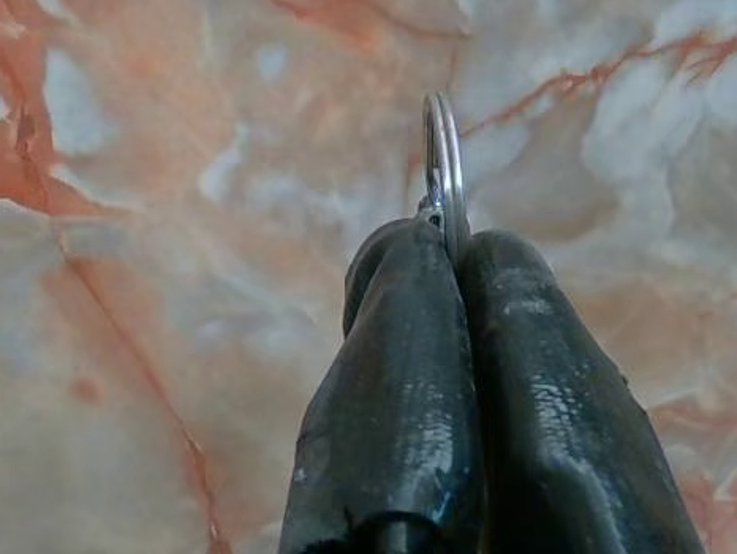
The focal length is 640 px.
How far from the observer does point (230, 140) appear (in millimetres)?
230

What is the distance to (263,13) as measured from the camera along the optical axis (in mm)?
209

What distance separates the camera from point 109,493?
12.16 inches

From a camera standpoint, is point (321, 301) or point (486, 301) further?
point (321, 301)

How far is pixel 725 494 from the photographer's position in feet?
1.497

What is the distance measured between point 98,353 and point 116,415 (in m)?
0.034

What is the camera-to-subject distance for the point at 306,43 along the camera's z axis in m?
0.218

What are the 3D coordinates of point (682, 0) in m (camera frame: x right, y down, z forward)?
(0.125, -0.110, 0.240)

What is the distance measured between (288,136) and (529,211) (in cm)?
11.2

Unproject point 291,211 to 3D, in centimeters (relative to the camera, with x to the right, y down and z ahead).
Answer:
(-3.0, -2.7, 25.1)

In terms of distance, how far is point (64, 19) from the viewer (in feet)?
0.650

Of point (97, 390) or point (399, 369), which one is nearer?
point (399, 369)

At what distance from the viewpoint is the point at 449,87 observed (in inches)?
9.39

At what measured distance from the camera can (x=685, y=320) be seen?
0.343 metres

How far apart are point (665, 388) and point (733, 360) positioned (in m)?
0.046

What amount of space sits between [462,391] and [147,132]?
0.192 metres

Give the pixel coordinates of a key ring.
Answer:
(445, 170)
